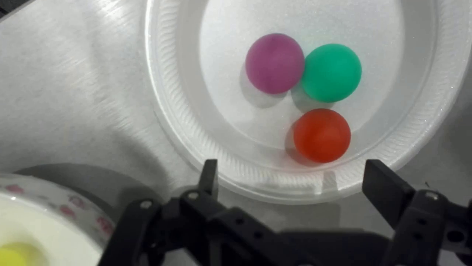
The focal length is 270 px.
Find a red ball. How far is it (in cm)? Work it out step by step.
Pixel: (322, 135)
Edges: (293, 144), (349, 127)
Span in pixels = √((349 − 293)² + (144 − 127)²) = 59 px
Physical span ≈ 4.0 cm
Distance from the camera = focal length × physical span / span in pixels = 270 × 4.0 / 59 = 18.3 cm
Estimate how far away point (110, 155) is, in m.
0.209
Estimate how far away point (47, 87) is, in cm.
19.2
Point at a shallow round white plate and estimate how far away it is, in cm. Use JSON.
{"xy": [221, 66], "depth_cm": 19.9}
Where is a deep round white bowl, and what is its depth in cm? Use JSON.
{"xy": [55, 236], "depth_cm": 20.6}
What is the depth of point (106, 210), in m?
0.219
